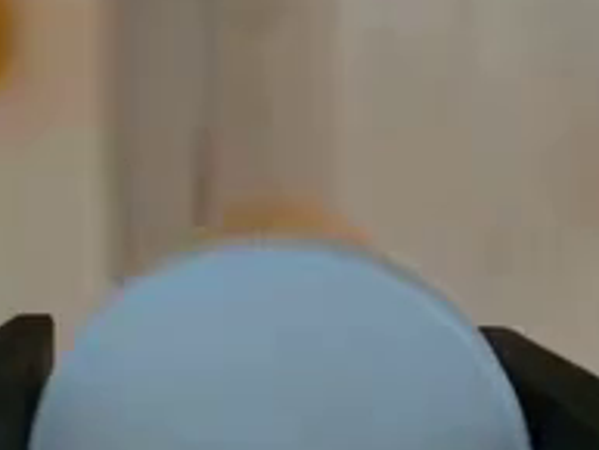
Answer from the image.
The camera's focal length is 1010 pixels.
Looking from the camera, how much further away is the point at [476, 178] than the point at [532, 373], in centimeters?
25.7 centimetres

Which lies at a shorter distance from the camera: the point at [566, 315] or the point at [26, 4]?
the point at [26, 4]

In this image, is the point at [436, 26] over 60 centimetres away from the camera? Yes or no?
no

